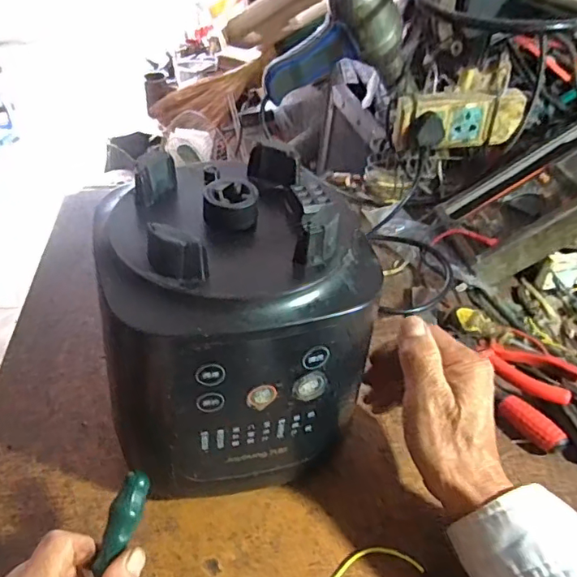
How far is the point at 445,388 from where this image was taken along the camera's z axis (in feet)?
1.156

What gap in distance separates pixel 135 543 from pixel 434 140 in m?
0.539

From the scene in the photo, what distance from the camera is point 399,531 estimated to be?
394 millimetres

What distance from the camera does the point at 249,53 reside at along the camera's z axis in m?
2.167

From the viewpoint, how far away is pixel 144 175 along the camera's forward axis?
337 millimetres

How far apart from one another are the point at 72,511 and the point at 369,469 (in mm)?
245

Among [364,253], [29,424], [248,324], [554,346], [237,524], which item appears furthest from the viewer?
[554,346]

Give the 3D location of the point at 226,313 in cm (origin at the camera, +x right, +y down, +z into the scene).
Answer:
(-3.5, 1.5, 28.7)

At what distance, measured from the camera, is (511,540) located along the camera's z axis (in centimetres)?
31.9

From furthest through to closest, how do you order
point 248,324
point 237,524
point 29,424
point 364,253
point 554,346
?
point 554,346
point 29,424
point 237,524
point 364,253
point 248,324

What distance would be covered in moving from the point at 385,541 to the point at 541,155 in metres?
0.476

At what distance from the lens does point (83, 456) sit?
0.408m

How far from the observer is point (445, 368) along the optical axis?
36.6cm

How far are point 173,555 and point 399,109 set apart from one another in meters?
0.540

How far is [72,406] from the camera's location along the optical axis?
44.5 cm

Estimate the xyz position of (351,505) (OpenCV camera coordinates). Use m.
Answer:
(0.050, 0.176, 0.413)

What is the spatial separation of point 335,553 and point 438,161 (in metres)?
0.531

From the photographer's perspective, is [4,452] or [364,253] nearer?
[364,253]

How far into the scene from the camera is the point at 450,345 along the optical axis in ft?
1.234

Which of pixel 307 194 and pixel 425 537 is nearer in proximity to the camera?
pixel 307 194

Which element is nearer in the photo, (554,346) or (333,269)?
(333,269)

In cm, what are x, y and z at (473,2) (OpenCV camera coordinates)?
(17.9, -28.2, 61.7)
